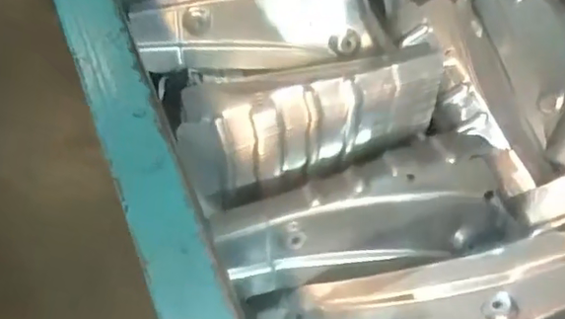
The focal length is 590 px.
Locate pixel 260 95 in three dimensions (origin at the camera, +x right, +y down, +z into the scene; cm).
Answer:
(-2.2, -6.7, 62.0)

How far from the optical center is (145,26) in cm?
76.8

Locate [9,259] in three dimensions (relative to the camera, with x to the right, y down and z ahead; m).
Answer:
(-0.819, 0.300, 1.813)

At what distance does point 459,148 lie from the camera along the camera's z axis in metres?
0.597

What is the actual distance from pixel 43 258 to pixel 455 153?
5.235ft

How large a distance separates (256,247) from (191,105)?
167mm

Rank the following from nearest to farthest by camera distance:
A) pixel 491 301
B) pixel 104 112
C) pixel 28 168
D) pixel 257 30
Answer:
pixel 104 112
pixel 491 301
pixel 257 30
pixel 28 168

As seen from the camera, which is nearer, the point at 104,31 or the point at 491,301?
the point at 104,31

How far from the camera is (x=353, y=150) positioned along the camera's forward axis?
68.3cm

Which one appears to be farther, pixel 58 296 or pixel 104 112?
pixel 58 296

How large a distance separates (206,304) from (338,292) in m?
0.278

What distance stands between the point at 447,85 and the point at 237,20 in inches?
11.16

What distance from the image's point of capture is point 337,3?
27.89 inches

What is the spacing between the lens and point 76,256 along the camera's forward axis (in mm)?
1899

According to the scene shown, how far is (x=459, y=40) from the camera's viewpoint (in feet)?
2.583

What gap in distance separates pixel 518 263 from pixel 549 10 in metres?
0.435

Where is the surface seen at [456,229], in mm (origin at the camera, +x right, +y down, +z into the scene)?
(178, 72, 593)

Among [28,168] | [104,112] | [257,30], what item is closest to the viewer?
[104,112]

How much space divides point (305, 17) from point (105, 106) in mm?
390

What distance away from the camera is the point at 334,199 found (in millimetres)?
566

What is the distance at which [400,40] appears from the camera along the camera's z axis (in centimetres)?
77.8

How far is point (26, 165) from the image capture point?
1.811 meters

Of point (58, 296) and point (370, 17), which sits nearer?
point (370, 17)
